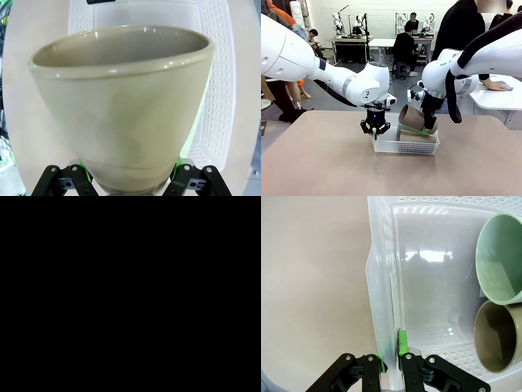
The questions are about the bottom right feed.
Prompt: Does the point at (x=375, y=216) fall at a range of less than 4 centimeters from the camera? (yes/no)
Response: no

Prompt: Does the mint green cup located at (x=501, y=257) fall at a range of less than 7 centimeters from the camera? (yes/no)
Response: no

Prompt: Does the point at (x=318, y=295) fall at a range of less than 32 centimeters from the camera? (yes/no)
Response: yes

